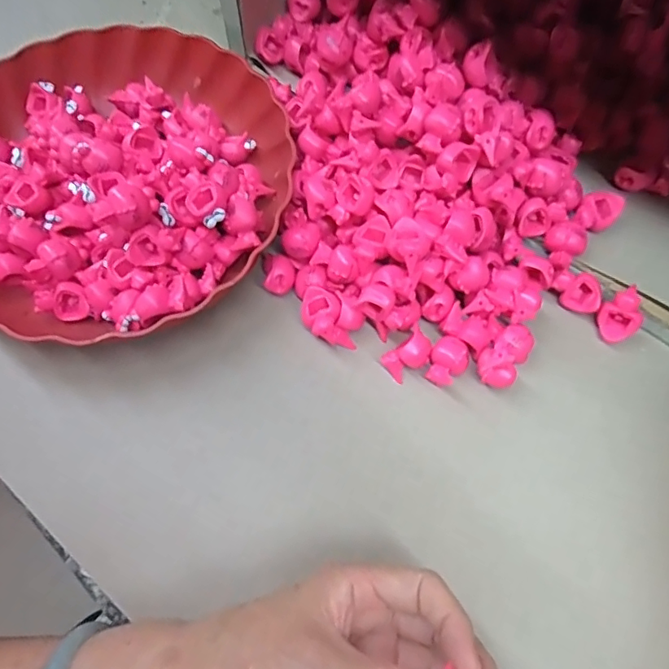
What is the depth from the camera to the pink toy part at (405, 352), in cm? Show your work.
Edge pixels: (388, 372), (428, 338)
Physical size across the view ~ 3.3 cm
Size in the image = sqrt((428 - 388)**2 + (372 - 338)**2) = 52 px
Focal length ~ 510 px
Distance from the camera = focal length * physical size / size in the image = 510 * 3.3 / 52 = 32.4 cm
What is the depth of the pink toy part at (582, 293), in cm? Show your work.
Edge pixels: (558, 296), (602, 296)
Physical size across the view ~ 2.9 cm
Size in the image = 602 - 558 = 44 px
Distance from the camera = focal length * physical size / size in the image = 510 * 2.9 / 44 = 33.6 cm
